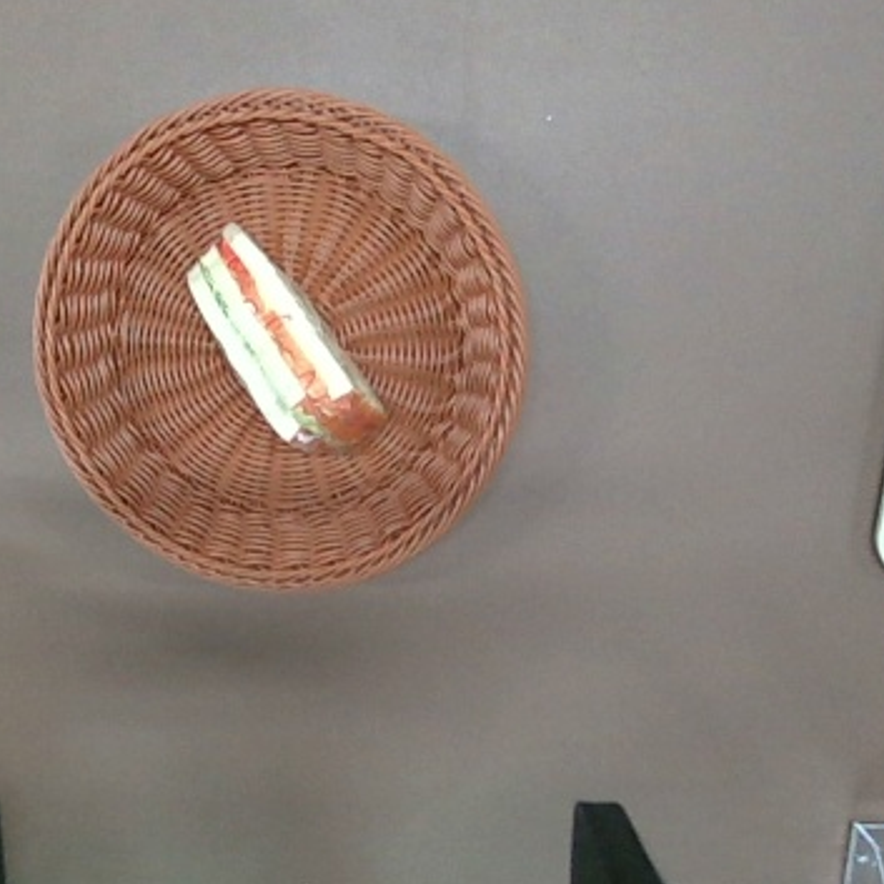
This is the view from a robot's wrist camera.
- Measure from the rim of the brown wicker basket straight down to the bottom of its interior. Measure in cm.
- Around 4.3 cm
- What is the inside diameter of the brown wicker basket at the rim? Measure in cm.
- Around 27.3 cm
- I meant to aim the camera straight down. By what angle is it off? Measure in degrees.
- Around 11°
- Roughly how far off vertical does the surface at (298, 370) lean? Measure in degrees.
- Around 50°
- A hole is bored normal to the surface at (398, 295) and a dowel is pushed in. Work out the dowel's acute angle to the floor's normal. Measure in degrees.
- Around 2°
